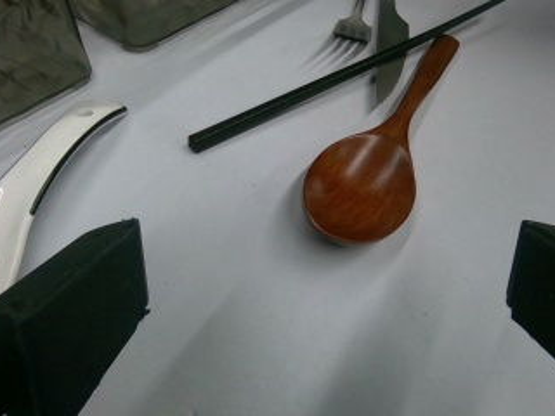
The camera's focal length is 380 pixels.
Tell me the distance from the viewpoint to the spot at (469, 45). I'd estimate 242 mm.
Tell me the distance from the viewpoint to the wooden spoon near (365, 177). I'd estimate 143 mm.
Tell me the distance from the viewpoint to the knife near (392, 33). I'd estimate 233 mm.
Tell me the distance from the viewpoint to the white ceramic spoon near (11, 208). I'd estimate 125 mm.
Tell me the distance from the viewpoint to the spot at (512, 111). I'd estimate 204 mm.
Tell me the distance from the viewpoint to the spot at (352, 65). I'd estimate 203 mm.
